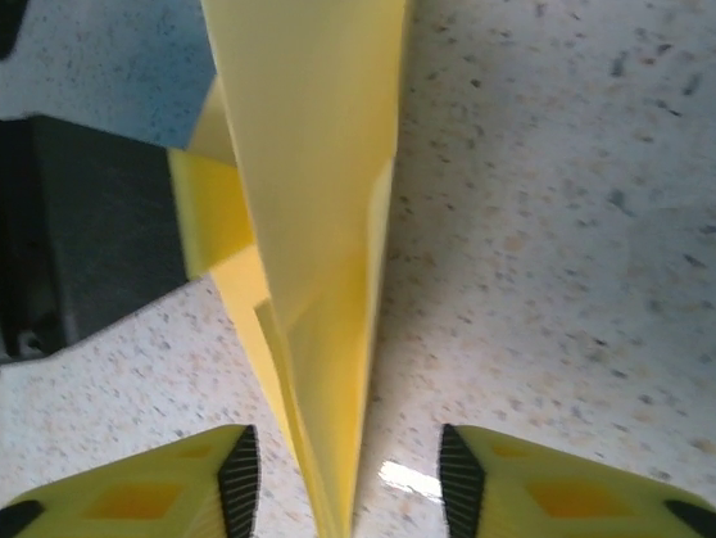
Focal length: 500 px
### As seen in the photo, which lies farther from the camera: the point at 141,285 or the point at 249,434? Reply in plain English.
Ranking the point at 141,285 and the point at 249,434 by depth, the farther comes out as the point at 141,285.

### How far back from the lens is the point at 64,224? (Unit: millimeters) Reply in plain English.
The distance between the lens and the point at 64,224 is 119 millimeters.

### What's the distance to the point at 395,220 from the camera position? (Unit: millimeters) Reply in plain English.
Along the camera's viewing axis, the point at 395,220 is 152 millimeters out.

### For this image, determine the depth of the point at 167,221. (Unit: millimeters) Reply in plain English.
From where the picture was taken, the point at 167,221 is about 123 millimeters away.

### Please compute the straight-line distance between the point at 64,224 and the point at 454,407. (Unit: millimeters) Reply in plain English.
The estimated distance from the point at 454,407 to the point at 64,224 is 113 millimeters.

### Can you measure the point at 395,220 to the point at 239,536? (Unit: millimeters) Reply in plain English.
Going straight from the point at 395,220 to the point at 239,536 covers 97 millimeters.

